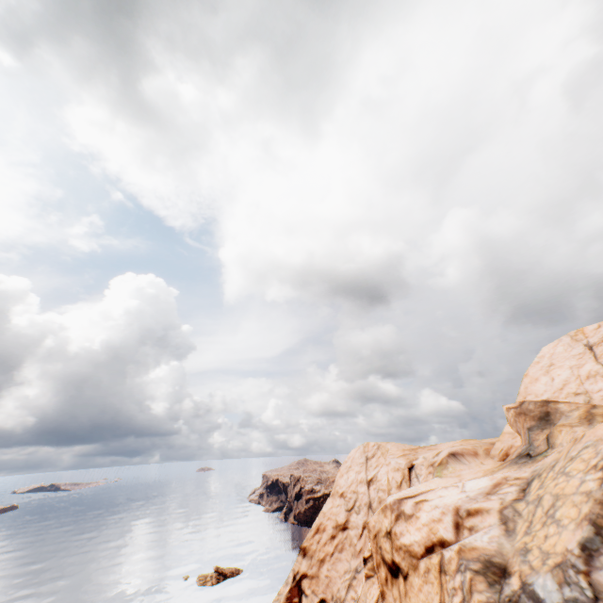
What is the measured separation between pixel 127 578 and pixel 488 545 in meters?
94.6

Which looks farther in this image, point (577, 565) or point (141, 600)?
point (141, 600)

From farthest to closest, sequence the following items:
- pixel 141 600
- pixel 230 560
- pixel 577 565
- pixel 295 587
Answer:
pixel 230 560 → pixel 141 600 → pixel 295 587 → pixel 577 565

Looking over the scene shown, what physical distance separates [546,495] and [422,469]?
3048 cm

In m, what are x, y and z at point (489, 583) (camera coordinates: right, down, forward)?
(8.36, 12.55, 13.41)

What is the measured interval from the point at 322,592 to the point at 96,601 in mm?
50582

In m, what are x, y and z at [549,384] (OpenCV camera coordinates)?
(28.54, 9.58, 34.66)

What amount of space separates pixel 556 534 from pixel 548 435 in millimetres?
20667

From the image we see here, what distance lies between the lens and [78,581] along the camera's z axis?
72.1m

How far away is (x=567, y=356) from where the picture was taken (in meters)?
34.8

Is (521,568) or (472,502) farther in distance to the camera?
(472,502)

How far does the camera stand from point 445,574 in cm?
1576

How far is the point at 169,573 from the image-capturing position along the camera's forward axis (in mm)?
73875

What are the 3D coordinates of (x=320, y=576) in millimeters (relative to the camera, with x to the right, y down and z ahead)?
(3177, 45177, 49594)

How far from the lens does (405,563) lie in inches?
741

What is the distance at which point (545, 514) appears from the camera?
44.2 ft

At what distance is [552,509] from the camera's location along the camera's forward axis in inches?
523

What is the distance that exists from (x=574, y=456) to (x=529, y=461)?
673 inches

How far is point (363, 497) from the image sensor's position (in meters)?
51.4

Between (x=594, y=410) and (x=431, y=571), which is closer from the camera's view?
(x=431, y=571)

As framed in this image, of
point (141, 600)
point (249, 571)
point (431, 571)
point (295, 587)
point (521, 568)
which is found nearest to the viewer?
point (521, 568)

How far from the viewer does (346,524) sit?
51.7 metres

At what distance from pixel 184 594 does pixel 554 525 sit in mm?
80832
